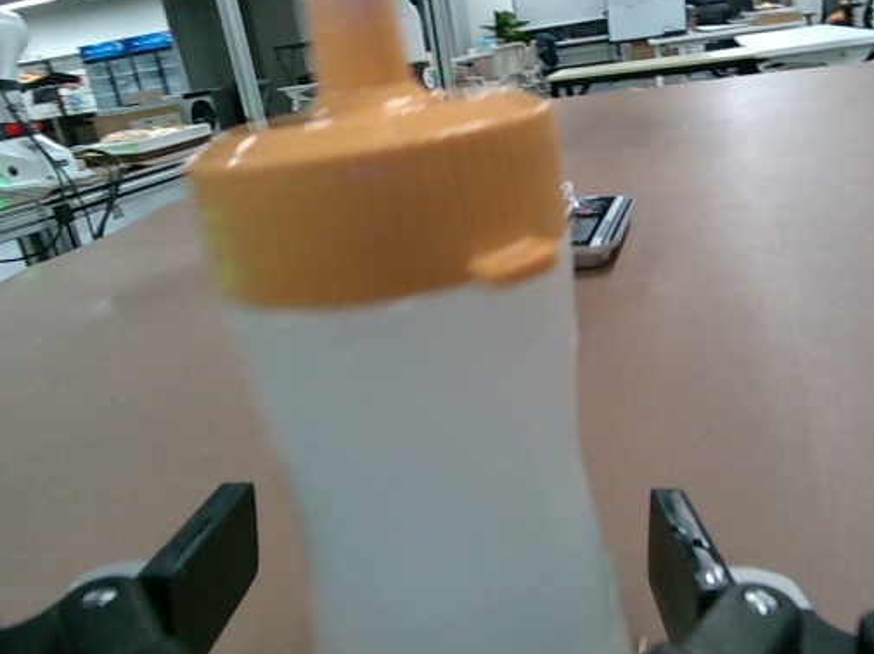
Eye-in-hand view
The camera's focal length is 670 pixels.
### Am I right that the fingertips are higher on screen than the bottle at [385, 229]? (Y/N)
N

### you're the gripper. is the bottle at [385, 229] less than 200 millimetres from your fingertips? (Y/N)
Y

